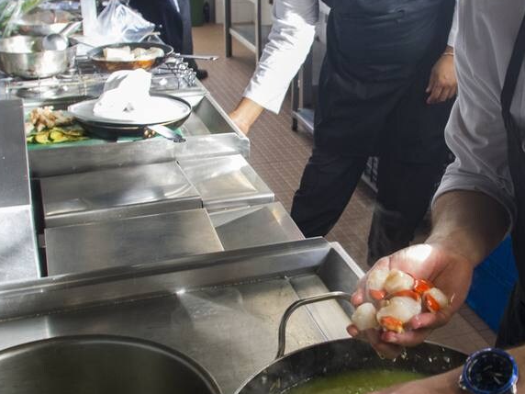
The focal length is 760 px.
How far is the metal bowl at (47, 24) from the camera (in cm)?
336.1
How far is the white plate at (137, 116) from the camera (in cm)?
221.3
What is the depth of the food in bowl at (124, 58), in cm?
279.1
